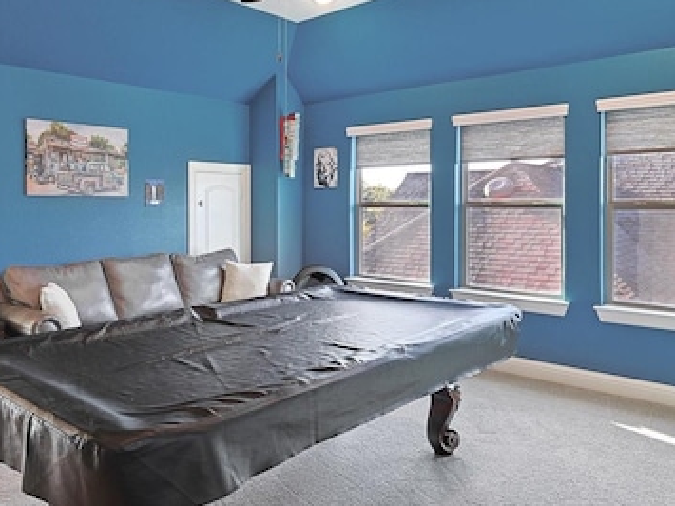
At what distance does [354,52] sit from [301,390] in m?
4.20

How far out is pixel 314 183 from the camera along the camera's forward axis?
6287 mm

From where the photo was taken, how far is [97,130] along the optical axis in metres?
4.77

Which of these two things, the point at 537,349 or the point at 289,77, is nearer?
the point at 537,349

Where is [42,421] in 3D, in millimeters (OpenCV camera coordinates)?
(-836, 473, 1565)

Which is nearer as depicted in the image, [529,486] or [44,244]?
[529,486]

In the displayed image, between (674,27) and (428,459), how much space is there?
3.30m

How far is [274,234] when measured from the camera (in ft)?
19.9

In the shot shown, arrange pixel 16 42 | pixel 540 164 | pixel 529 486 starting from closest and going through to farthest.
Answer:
pixel 529 486 → pixel 16 42 → pixel 540 164

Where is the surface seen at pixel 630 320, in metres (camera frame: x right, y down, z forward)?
(2.12, 0.48, 4.45)

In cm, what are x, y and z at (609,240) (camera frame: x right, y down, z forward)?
(206, -11, 460)

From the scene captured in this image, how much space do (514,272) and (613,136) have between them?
1.35 meters

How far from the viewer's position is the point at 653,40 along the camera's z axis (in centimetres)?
417

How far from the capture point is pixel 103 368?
2.12 meters

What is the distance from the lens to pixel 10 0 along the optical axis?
365cm

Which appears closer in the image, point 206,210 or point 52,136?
point 52,136

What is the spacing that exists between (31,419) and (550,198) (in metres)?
4.30

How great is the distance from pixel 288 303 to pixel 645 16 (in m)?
3.14

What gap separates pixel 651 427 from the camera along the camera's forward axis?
391cm

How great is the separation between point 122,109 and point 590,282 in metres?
4.21

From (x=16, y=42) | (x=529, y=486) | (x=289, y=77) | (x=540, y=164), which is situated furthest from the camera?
(x=289, y=77)

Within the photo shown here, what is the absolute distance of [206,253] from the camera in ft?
18.3

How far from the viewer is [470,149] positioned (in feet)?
17.2
